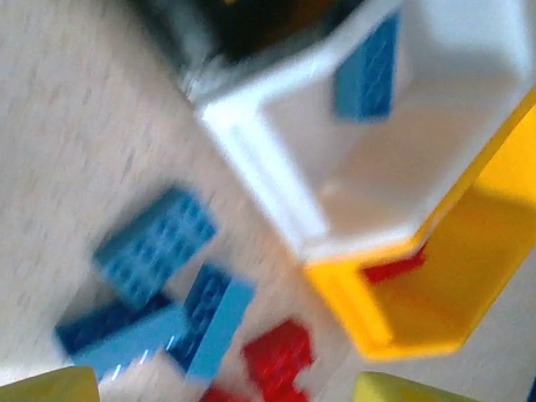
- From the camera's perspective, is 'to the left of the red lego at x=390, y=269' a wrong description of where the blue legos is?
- no
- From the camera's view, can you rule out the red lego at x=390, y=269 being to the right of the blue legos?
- no
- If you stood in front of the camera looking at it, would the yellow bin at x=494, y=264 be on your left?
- yes
